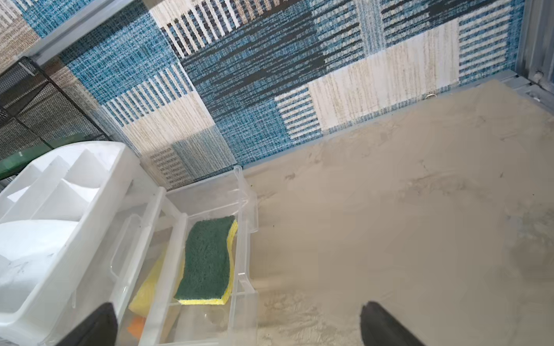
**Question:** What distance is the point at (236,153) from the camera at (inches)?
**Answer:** I'd estimate 24.9 in.

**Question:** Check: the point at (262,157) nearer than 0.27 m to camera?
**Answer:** No.

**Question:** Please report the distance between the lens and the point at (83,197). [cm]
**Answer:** About 31.2 cm.

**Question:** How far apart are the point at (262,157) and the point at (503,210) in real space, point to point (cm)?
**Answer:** Just about 42.4 cm.

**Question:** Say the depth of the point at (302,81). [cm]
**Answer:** It's about 53.4 cm away.

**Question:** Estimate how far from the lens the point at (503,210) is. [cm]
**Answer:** That's 35.8 cm.

